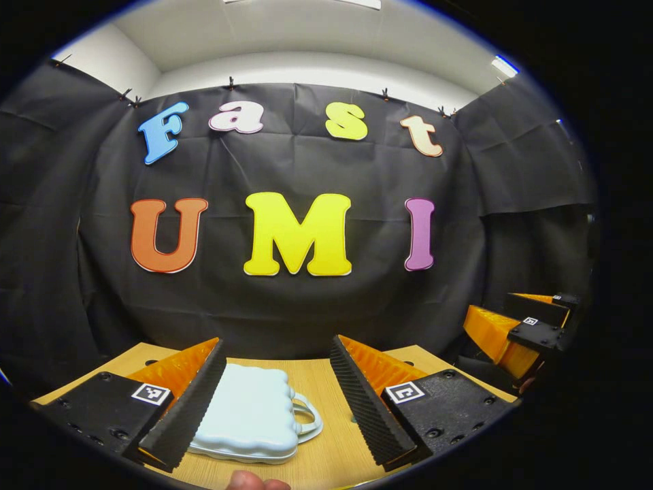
1. How far back from the lens is the spot at (315, 352)?
686 mm.
2. Camera-wise, the spot at (310, 111) or the wooden table at (326, 381), which is closer?
The wooden table at (326, 381).
3. What's the distance from my viewpoint to the spot at (137, 256)?
551 mm.
